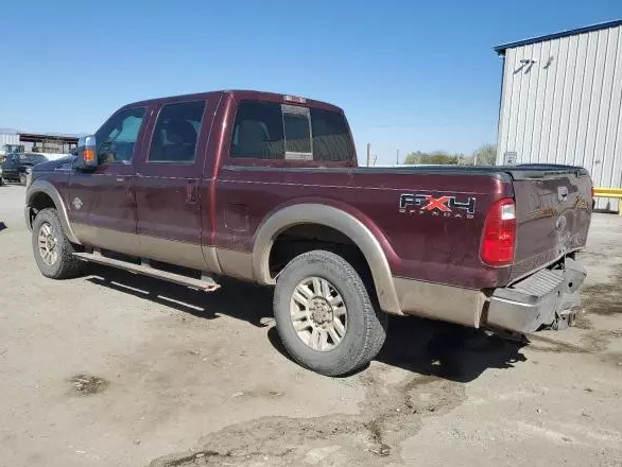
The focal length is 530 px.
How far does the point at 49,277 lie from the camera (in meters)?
6.54

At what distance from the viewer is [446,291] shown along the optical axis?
316 cm

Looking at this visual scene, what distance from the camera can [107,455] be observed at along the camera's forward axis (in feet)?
9.10

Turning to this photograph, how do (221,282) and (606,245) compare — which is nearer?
(221,282)

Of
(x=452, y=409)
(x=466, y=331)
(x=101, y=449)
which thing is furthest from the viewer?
(x=466, y=331)

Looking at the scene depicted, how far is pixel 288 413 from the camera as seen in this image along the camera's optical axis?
129 inches

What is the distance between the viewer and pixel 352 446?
9.52ft

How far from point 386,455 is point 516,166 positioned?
257 centimetres

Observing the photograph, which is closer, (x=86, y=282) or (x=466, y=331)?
(x=466, y=331)

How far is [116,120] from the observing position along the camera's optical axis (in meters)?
5.57

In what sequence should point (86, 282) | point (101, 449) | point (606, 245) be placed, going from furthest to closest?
point (606, 245)
point (86, 282)
point (101, 449)

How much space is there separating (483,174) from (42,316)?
4.26m

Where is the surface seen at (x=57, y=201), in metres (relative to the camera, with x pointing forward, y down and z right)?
(6.08, -0.37, -2.89)

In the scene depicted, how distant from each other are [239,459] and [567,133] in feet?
60.9

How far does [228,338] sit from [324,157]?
2006 mm

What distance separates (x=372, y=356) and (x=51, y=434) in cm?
201

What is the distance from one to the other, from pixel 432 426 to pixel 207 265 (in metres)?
2.28

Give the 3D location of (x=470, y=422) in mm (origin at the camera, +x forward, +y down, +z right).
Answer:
(3179, 1136, 958)

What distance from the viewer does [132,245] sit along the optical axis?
17.1 feet

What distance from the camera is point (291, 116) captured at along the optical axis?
5.01m

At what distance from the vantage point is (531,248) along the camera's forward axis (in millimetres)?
3321

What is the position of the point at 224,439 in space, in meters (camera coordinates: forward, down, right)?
(2.95, 1.15, -0.48)
